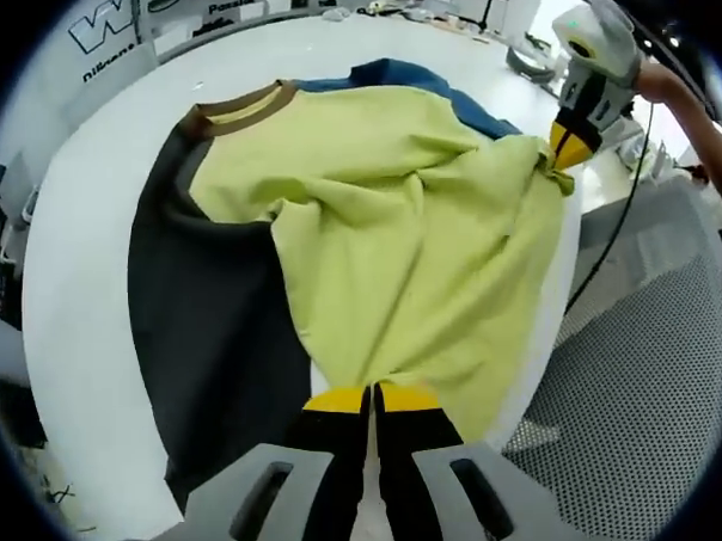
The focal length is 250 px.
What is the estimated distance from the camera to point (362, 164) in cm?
17.0

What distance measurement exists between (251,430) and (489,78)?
2.203 feet

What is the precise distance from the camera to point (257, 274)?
142mm

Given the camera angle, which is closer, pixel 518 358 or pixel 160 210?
pixel 518 358

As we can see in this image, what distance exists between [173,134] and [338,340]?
0.25 metres

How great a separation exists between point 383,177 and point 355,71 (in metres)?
0.21

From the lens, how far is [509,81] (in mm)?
410

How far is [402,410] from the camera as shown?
0.267 feet

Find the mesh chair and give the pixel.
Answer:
(648, 393)

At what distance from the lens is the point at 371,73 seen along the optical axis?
251mm

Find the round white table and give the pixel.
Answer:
(86, 262)

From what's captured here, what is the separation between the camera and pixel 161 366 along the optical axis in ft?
0.37

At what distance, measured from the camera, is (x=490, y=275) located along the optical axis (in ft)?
0.47

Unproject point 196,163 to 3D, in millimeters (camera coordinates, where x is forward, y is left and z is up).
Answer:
(185, 154, 100)

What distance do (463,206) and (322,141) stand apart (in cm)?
13.1

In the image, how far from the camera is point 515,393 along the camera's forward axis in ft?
0.41

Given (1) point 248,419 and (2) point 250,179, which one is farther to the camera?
(2) point 250,179

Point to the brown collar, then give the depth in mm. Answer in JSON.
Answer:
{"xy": [236, 106], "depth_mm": 222}

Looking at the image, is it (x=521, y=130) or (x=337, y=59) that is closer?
(x=521, y=130)

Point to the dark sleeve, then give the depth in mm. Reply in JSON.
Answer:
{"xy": [206, 333], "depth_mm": 126}

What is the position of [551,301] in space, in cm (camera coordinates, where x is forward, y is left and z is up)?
(15.5, -14.8, -2.4)

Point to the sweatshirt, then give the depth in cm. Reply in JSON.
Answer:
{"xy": [385, 238], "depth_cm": 15.0}
